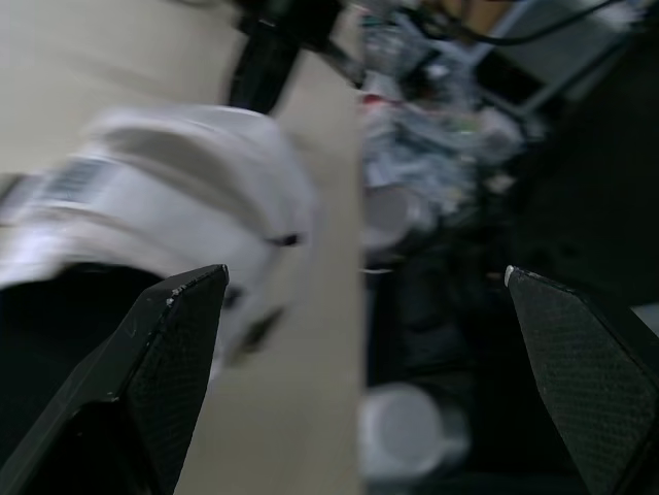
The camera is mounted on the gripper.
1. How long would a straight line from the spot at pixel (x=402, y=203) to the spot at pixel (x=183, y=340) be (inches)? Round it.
That's roughly 16 inches.
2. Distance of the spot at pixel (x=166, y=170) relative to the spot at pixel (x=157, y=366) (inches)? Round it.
approx 4 inches
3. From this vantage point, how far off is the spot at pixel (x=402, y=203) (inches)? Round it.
Close to 18 inches.
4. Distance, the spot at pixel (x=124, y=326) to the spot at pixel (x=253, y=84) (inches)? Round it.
That's roughly 7 inches.
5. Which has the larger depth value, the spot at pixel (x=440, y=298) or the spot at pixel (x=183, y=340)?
The spot at pixel (x=440, y=298).
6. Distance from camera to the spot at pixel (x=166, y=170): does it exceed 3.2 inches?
Yes.
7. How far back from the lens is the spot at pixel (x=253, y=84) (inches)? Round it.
It's roughly 9 inches from the lens.
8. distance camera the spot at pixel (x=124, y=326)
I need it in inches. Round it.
Estimated at 3 inches.
